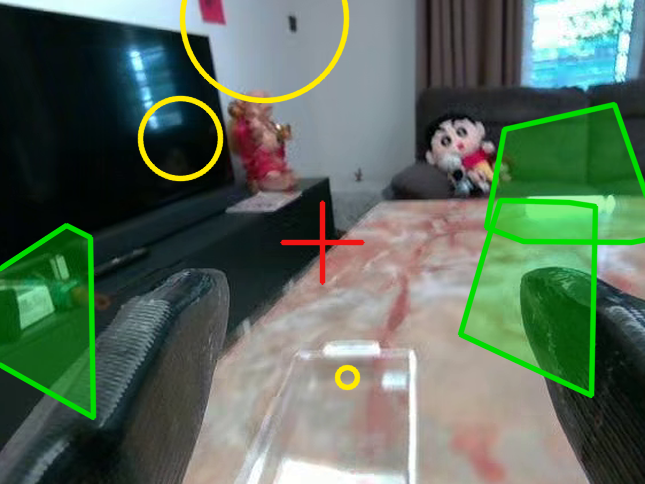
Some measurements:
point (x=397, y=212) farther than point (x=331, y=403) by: 20.4 inches
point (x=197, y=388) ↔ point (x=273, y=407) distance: 12.0 inches
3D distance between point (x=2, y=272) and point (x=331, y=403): 42.1 inches
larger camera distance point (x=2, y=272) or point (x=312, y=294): point (x=2, y=272)
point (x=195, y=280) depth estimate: 3.5 inches
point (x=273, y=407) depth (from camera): 14.5 inches
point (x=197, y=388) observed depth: 3.3 inches
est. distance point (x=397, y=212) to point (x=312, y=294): 14.7 inches
